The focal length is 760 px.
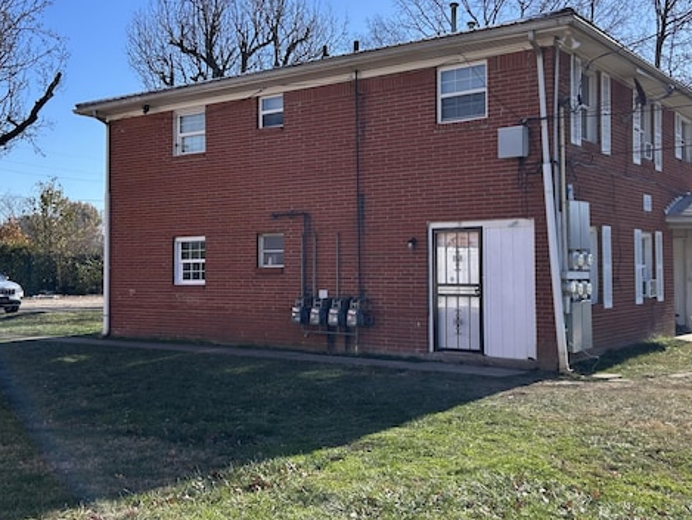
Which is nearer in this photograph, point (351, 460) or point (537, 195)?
point (351, 460)

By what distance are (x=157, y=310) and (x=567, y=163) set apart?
29.8ft

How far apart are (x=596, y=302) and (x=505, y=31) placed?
4.85 metres

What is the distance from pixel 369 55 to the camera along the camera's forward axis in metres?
12.6

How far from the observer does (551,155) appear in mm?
11161

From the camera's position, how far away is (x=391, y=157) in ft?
42.2

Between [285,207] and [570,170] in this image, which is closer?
[570,170]

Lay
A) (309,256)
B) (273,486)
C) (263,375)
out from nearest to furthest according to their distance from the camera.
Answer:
(273,486)
(263,375)
(309,256)

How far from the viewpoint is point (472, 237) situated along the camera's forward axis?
39.9 feet

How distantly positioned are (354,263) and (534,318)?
11.0 ft

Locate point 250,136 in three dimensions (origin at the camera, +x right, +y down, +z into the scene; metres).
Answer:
(-1.86, -2.39, 14.80)

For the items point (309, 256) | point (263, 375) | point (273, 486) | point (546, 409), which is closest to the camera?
point (273, 486)

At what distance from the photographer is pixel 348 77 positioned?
13.4 m

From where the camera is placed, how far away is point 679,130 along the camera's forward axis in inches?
683

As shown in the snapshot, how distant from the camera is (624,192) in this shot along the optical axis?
14063 mm

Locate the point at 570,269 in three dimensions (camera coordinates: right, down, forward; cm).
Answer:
(334, 14, 1121)

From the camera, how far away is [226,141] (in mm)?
15143

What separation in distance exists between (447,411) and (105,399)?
13.0 ft

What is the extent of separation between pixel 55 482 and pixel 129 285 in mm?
11596

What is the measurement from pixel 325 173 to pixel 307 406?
6157mm

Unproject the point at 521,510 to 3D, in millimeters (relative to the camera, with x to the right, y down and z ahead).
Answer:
(1104, 1570, 4774)

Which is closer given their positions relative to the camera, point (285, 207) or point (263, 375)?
point (263, 375)

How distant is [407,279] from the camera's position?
12635mm
